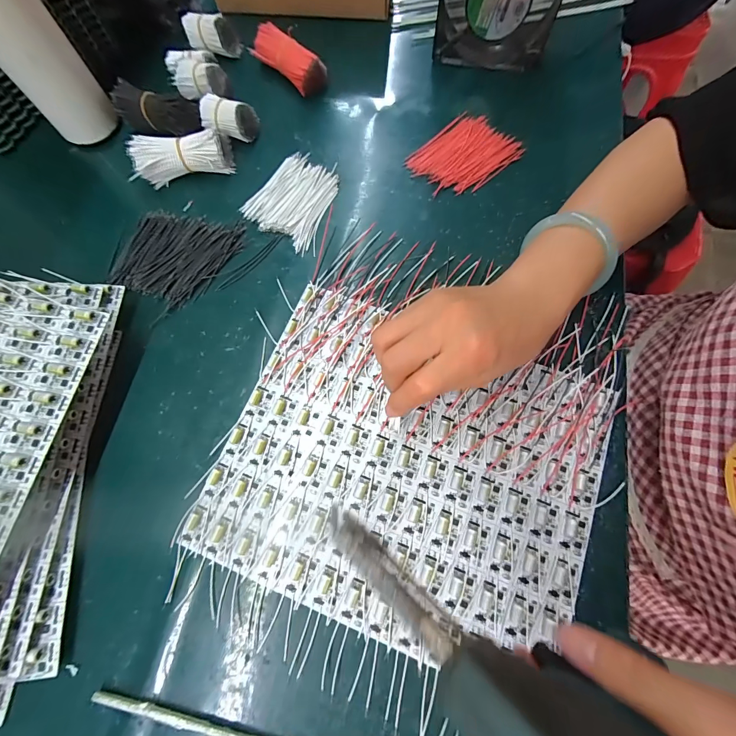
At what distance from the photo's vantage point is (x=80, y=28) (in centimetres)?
36.7

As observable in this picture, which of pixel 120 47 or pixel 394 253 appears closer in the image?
pixel 394 253

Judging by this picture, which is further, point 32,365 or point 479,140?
point 479,140

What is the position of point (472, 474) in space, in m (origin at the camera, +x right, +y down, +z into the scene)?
(0.084, 0.085, 0.277)

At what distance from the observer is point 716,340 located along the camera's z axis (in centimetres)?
20.8

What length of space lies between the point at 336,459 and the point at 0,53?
45.1 centimetres

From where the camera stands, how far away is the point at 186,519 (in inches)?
10.54

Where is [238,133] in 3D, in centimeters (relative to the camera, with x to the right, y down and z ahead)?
(-13.6, -24.6, 36.2)

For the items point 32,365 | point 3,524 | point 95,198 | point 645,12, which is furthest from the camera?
point 645,12

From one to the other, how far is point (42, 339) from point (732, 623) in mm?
522

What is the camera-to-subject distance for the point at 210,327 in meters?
0.32

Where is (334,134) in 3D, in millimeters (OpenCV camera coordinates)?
(-37, -255, 376)

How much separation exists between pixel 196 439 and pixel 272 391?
0.07m

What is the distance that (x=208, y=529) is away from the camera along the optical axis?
267mm

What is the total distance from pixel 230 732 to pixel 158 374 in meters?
0.27

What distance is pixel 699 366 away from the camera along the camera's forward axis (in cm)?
21.9

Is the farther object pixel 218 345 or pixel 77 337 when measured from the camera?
pixel 218 345

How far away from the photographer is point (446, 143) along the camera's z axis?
1.202 ft

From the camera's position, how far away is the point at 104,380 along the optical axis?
30.5 centimetres

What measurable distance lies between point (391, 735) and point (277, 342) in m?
0.30

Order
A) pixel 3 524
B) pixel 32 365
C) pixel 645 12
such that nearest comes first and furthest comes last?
pixel 3 524
pixel 32 365
pixel 645 12

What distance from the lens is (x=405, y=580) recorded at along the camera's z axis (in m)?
0.26

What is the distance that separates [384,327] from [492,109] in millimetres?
344
